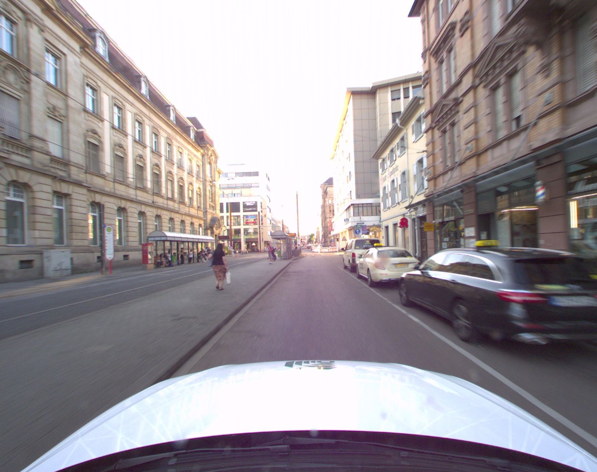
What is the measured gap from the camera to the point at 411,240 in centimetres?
2152

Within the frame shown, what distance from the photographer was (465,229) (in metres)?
13.4

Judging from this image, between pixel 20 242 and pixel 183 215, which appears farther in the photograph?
pixel 183 215

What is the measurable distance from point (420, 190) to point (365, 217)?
24.6 m

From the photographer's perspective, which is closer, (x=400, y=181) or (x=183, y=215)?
(x=400, y=181)

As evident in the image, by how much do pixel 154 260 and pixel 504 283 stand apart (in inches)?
994

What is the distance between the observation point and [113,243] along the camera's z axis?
19658 millimetres

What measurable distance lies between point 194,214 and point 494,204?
41257 millimetres

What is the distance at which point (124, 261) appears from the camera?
2756 centimetres

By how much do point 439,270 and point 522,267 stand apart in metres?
1.76

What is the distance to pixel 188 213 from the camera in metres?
42.8

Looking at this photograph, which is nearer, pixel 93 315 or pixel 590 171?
pixel 93 315

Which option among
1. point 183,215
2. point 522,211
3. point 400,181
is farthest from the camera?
point 183,215

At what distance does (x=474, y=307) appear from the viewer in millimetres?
4440

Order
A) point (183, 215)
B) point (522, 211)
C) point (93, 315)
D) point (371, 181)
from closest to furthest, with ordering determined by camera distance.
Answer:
point (93, 315), point (522, 211), point (183, 215), point (371, 181)

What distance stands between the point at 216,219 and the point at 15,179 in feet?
115

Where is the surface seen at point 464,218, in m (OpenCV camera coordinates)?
(7.46, -0.74, 13.50)

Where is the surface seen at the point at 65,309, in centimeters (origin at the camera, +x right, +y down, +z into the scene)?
(-605, 189, 807)

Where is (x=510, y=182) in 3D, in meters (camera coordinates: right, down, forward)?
(7.32, -1.81, 10.40)

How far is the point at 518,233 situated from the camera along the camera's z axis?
10547mm

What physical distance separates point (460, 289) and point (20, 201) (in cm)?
2277

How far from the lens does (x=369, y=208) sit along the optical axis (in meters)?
44.7

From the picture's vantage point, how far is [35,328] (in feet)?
19.9
